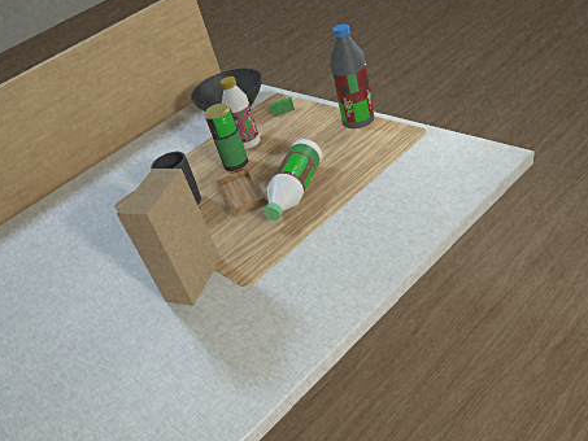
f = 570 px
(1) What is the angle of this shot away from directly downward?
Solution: 52 degrees
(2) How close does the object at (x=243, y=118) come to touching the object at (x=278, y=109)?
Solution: 3.0 in
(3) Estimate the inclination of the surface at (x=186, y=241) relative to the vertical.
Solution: 0 degrees
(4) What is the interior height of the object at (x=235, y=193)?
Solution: 0.4 in
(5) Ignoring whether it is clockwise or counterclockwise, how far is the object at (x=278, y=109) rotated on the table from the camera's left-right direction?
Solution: 13 degrees
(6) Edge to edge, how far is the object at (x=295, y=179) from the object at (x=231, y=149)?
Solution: 4.2 in
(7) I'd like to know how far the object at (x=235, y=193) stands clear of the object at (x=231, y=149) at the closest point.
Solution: 0.6 in
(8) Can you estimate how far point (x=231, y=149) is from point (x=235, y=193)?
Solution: 3.7 in
